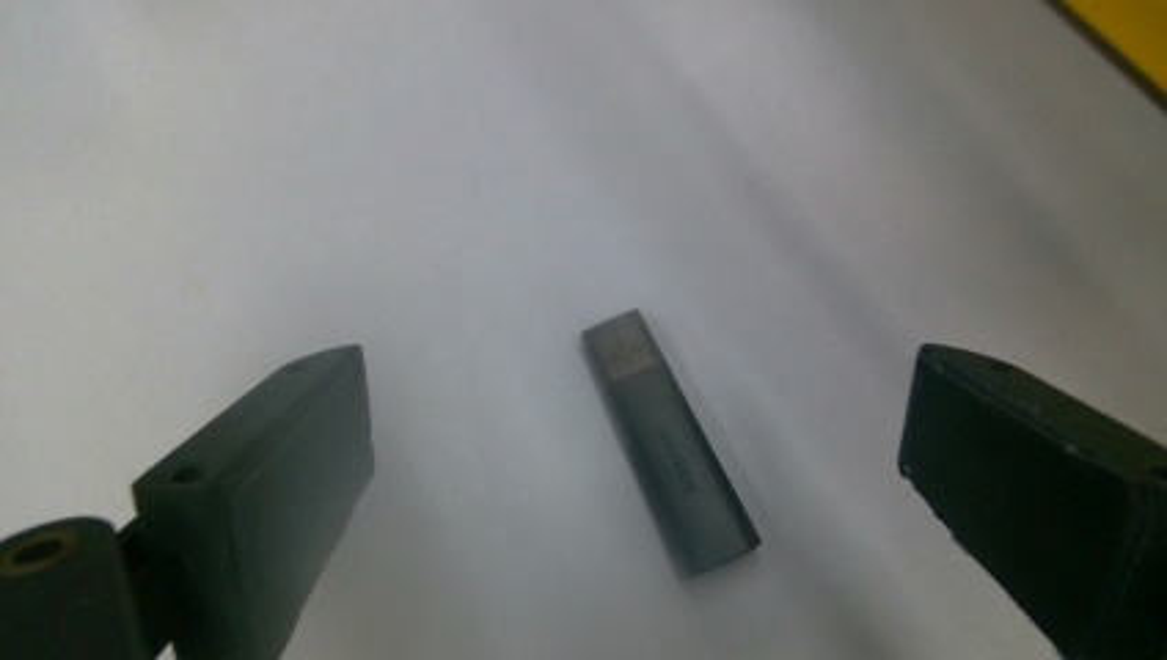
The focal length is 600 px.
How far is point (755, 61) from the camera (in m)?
0.176
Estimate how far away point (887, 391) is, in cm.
14.2
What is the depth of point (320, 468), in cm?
7.8
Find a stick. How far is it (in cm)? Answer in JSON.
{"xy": [670, 441], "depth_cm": 13.7}
